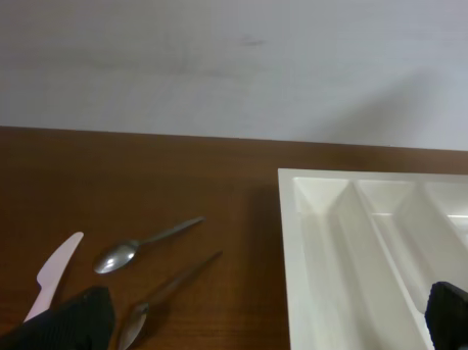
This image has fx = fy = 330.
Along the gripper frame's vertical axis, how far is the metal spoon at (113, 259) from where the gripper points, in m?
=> 0.136 m down
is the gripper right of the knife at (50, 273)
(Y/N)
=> Y
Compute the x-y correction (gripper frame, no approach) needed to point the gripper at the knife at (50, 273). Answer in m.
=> 0.213 m left / 0.144 m down
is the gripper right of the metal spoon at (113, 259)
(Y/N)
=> Y
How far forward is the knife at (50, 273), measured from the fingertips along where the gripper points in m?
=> 0.174 m
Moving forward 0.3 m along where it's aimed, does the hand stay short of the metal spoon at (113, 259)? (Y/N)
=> N
